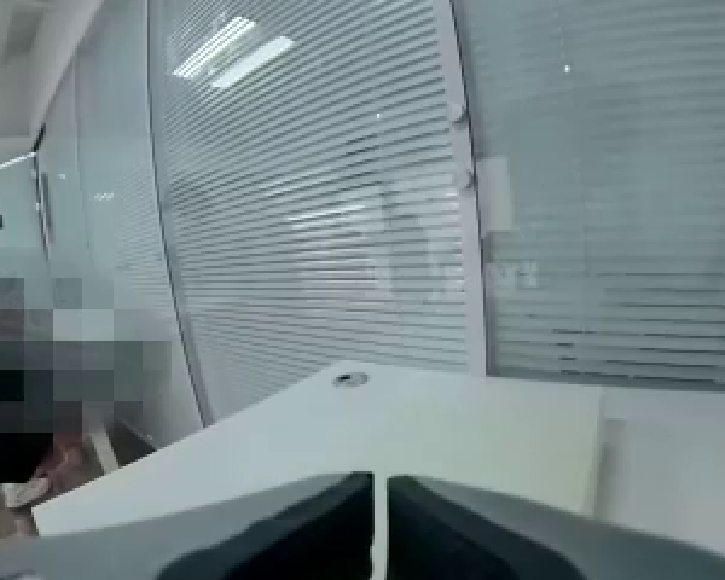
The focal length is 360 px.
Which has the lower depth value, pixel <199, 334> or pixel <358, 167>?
pixel <358, 167>

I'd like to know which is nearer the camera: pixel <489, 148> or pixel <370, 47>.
pixel <489, 148>

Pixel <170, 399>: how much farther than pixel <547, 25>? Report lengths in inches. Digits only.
41.6

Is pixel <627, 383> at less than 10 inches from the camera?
nope

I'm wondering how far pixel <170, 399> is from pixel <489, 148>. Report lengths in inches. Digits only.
63.5

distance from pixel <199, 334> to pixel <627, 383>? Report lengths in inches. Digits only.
47.5

